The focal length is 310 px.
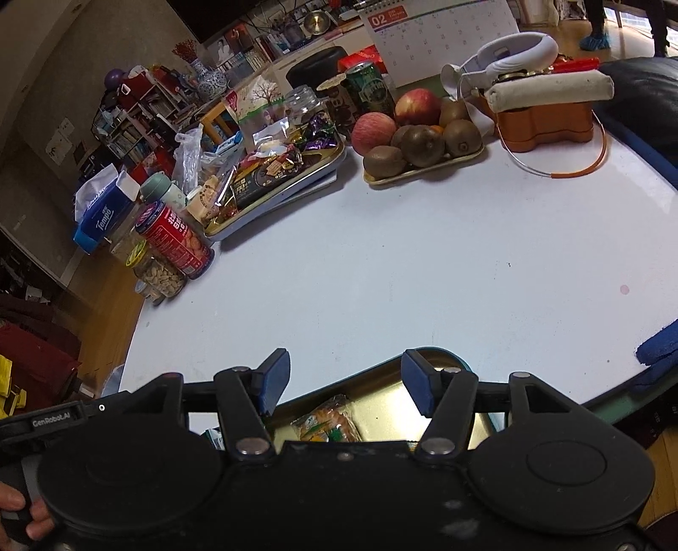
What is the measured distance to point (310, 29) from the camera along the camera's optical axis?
2018 mm

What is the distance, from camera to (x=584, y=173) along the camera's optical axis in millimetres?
298

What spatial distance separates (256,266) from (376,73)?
38.5cm

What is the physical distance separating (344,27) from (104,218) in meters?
2.272

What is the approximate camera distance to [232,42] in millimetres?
2048

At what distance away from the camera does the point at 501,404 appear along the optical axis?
0.267 ft

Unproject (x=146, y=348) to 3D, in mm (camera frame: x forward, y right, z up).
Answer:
(529, -400, -141)

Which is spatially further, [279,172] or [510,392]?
[279,172]

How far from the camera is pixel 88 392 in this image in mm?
1185

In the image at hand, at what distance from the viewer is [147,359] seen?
50.5 centimetres

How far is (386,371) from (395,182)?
0.983 feet

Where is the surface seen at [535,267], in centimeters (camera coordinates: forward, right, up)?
(27.4, 18.7, 1.0)

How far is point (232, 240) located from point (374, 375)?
440mm

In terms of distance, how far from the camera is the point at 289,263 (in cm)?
45.8

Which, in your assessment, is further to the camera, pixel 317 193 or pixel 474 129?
pixel 317 193

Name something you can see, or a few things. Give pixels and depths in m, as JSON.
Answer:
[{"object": "orange snack packet", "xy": [329, 420], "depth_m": 0.255}, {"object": "snack tray", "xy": [296, 181], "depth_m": 0.499}]

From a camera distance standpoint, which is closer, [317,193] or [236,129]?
[317,193]

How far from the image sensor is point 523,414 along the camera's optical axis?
65 mm
